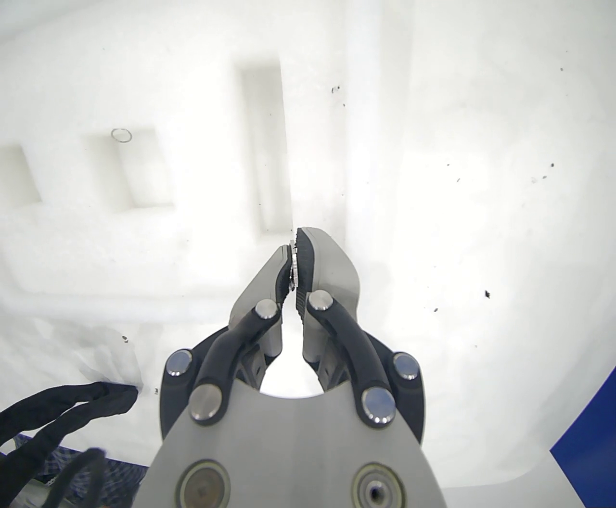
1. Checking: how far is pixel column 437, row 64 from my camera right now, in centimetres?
12.6 centimetres
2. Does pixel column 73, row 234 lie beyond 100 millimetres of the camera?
yes
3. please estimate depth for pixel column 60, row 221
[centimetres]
18.6 centimetres
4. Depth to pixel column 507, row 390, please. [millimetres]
225 millimetres
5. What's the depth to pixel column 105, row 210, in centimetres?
17.8 centimetres
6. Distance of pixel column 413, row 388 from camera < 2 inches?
no
